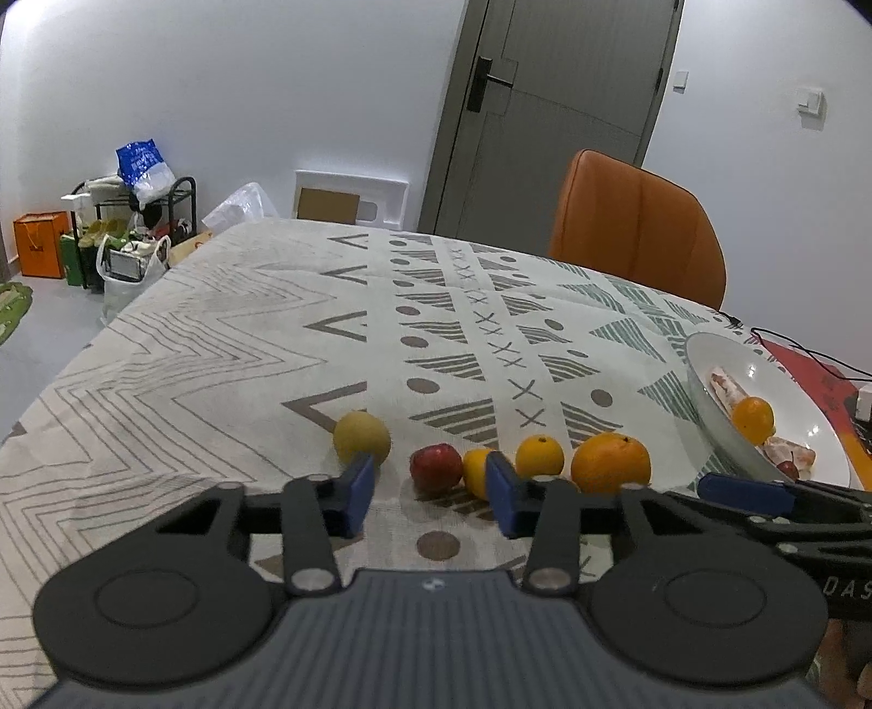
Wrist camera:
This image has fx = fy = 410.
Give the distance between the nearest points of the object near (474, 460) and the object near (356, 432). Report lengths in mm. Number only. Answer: 34
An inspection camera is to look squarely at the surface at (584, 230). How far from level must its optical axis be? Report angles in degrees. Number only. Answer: 24
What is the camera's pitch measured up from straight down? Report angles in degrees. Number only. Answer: 55
